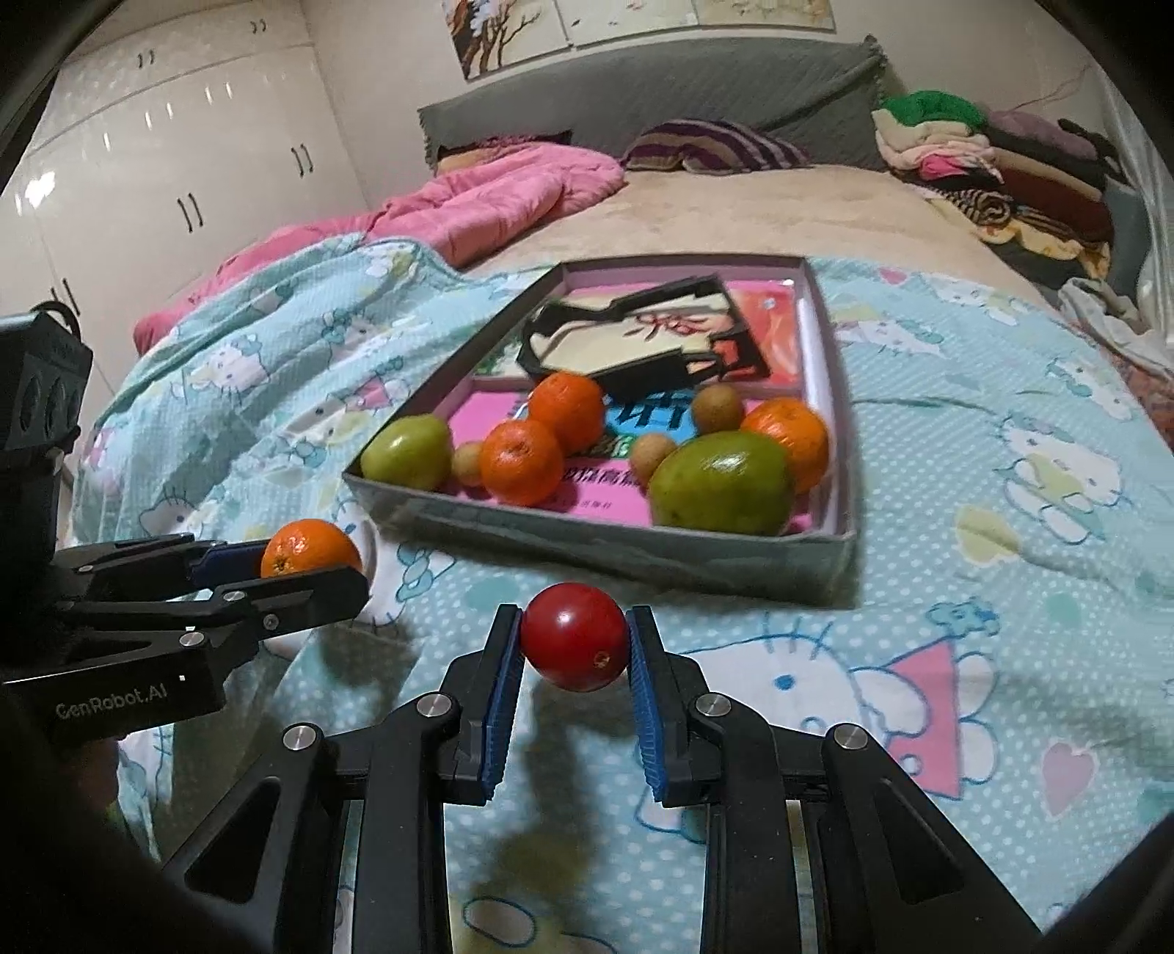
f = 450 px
[request] Let's figure out how wide the tomato is. (in centimeters) Digits only.
[reply] 2.7
[request] camera to the tomato distance pls
(in centimeters) Digits only.
[reply] 10.4
